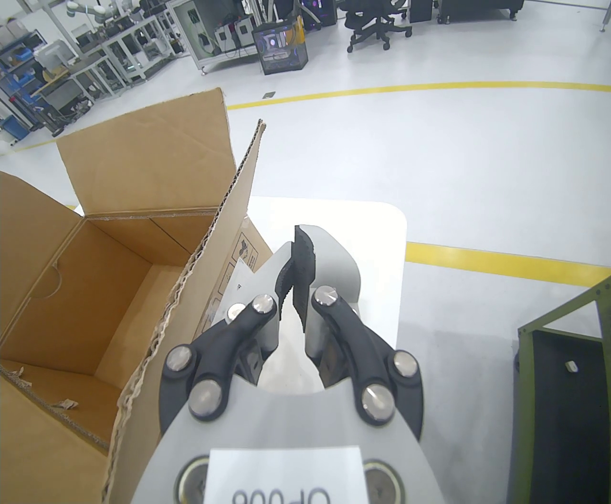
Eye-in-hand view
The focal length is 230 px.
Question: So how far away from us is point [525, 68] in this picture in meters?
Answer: 1.475 metres.

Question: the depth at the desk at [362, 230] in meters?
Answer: 0.390 metres.

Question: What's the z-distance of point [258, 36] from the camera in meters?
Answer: 2.221 metres.

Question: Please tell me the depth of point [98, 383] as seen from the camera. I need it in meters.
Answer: 0.340 metres.

